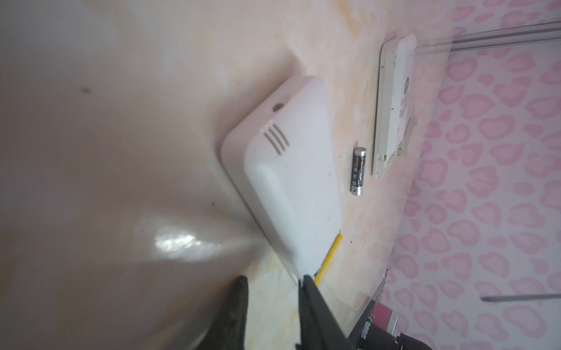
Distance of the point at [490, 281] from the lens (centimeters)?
55.5 cm

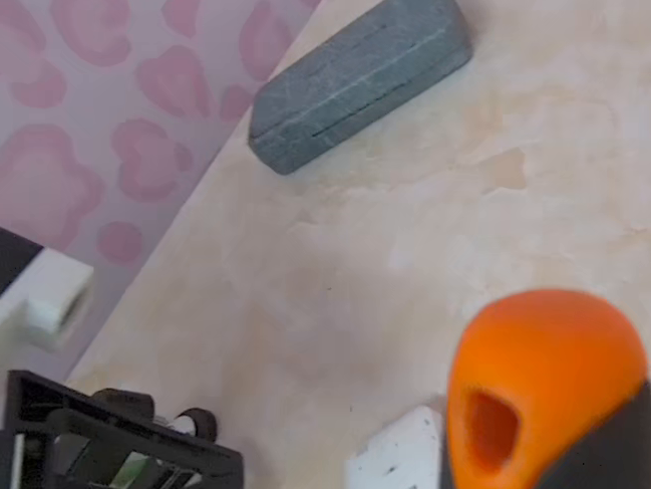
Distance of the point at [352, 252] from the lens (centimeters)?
42.5 cm

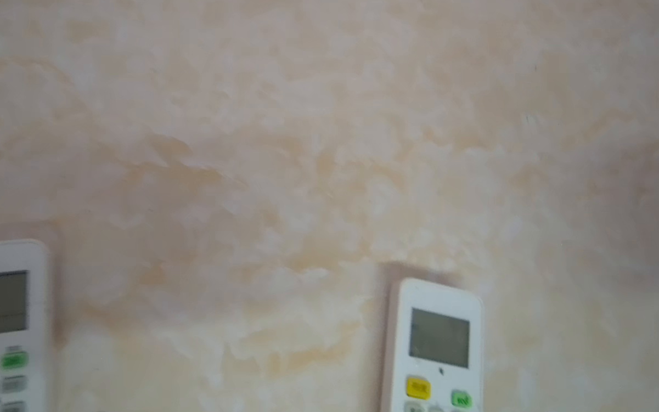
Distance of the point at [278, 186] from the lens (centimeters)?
23.0 cm

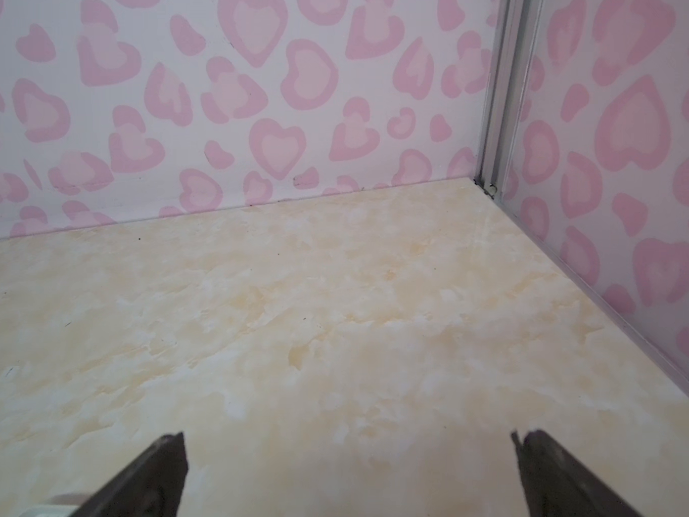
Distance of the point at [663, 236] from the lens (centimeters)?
28.0 cm

